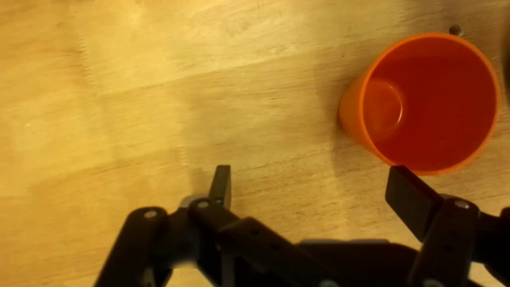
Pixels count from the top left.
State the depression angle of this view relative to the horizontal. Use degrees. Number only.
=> 86
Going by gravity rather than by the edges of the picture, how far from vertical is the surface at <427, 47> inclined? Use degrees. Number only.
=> 5
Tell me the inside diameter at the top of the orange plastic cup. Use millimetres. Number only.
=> 70
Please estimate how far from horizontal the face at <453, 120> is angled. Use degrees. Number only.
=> 84
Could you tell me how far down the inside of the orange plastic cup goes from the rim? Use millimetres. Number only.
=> 83
